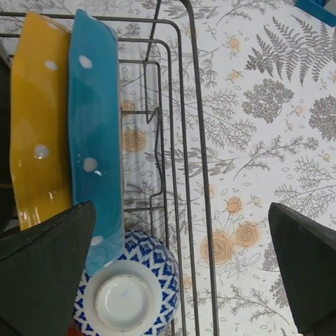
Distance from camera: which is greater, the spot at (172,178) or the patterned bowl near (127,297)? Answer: The spot at (172,178)
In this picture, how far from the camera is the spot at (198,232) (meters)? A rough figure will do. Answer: 0.35m
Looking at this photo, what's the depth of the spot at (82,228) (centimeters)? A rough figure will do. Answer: 13cm
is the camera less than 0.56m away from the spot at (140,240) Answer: Yes
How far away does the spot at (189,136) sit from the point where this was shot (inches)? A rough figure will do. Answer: 14in
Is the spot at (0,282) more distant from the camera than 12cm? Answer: No
